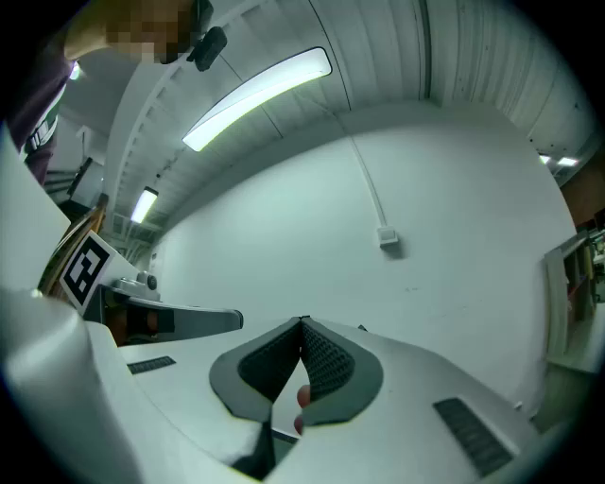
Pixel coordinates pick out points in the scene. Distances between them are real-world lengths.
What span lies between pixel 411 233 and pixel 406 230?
30mm

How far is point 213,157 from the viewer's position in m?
1.335

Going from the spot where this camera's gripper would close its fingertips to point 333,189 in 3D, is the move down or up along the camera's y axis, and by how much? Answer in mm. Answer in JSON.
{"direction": "up", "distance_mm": 398}

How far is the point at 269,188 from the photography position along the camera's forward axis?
1.110 metres

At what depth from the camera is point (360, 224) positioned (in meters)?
0.729

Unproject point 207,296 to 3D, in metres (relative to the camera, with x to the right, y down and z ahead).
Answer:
(-0.849, 0.469, 1.102)

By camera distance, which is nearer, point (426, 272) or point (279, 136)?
point (426, 272)

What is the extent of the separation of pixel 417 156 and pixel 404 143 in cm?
14.9

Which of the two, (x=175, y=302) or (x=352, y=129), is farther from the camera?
(x=175, y=302)

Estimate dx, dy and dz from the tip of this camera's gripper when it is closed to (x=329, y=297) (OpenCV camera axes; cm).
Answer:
(14.6, 22.0, 59.2)

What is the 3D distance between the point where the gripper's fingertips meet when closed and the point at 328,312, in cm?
65.7

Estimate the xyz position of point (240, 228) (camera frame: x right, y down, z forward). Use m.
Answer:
(-0.512, -0.131, 1.128)

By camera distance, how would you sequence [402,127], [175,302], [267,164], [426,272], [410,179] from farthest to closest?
1. [175,302]
2. [267,164]
3. [402,127]
4. [410,179]
5. [426,272]

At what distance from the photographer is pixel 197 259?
1.322 metres

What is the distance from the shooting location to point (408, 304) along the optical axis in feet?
1.742

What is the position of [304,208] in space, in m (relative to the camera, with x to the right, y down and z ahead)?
(0.017, -0.231, 0.907)

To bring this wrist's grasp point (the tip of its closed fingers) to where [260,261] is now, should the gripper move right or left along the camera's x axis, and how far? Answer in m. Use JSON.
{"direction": "left", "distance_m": 0.277}

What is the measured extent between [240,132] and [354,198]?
1.280 m

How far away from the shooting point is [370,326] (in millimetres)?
576

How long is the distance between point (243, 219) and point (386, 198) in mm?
1054

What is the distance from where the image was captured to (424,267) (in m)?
0.542

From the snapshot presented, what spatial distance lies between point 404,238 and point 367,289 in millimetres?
311

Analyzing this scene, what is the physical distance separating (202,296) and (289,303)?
94.2 centimetres

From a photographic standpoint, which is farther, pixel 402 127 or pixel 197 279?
pixel 197 279

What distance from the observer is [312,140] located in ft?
3.525

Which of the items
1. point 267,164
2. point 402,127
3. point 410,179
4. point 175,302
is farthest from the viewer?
point 175,302

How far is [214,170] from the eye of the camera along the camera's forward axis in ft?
5.005
